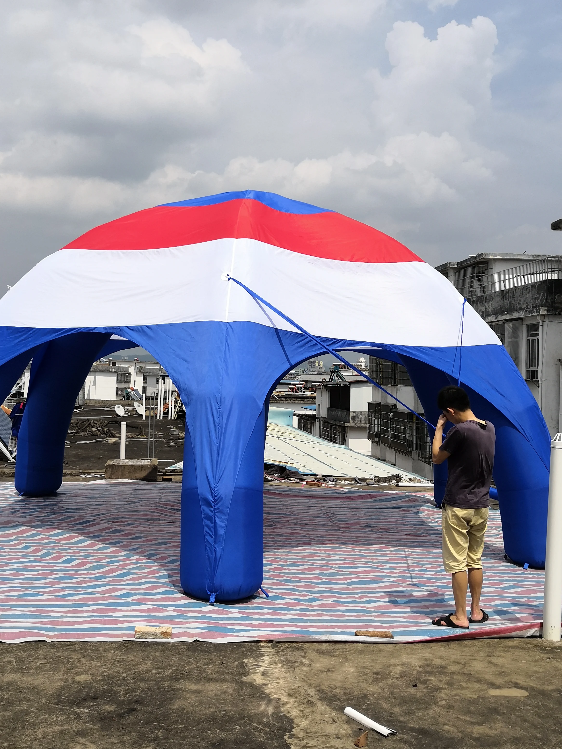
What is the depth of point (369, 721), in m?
4.008
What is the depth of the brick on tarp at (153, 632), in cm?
534.8
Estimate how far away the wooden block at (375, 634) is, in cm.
550.4
